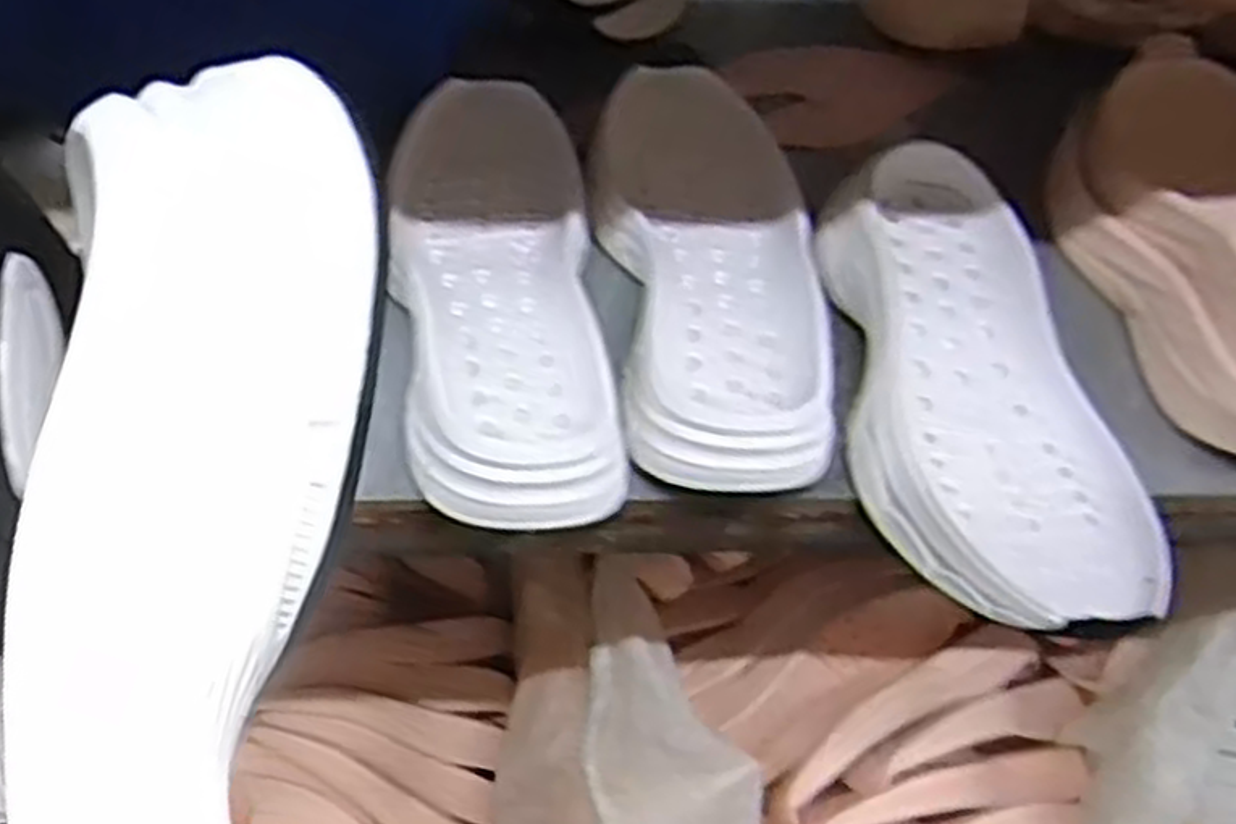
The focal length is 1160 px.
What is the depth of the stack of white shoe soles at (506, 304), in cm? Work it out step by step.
Opposite edges: (454, 78), (529, 532)
Real span ≈ 23.2 cm
Span in pixels = √((529 - 454)² + (532 - 78)²) = 460 px
Depth = focal length · real span / span in pixels = 1160 · 23.2 / 460 = 58.5 cm
